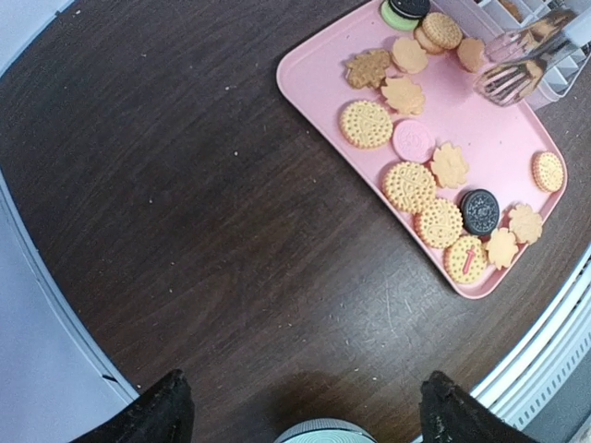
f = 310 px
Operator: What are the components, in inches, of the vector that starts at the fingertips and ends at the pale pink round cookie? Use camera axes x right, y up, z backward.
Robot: (4.0, 5.3, -7.0)
